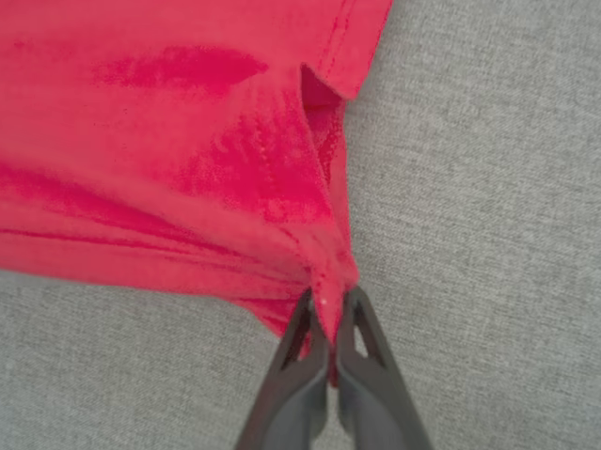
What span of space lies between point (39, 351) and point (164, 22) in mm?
124

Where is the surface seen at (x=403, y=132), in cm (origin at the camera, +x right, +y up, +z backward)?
(3.5, 3.1, -15.8)

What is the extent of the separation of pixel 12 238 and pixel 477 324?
0.531ft

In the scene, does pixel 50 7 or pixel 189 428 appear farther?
pixel 50 7

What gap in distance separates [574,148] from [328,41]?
0.289ft

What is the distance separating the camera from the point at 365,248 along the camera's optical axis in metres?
0.152

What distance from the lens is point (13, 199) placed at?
165 millimetres

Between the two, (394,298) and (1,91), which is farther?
(1,91)

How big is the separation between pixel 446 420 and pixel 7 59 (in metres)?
0.196

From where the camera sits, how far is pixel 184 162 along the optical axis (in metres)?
0.152

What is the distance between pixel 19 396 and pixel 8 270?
0.046 m

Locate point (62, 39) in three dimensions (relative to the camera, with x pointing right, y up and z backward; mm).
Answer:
(-84, 65, -170)

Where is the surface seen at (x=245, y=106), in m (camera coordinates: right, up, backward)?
(-0.017, 0.036, -0.147)

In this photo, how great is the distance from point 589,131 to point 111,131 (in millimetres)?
159

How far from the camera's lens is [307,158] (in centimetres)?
14.0

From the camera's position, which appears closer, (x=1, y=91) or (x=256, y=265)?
(x=256, y=265)

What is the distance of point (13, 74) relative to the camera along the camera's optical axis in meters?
0.171

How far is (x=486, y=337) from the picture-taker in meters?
0.142

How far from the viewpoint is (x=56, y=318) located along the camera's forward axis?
0.165 metres

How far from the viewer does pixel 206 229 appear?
0.143m

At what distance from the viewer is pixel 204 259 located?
150 mm
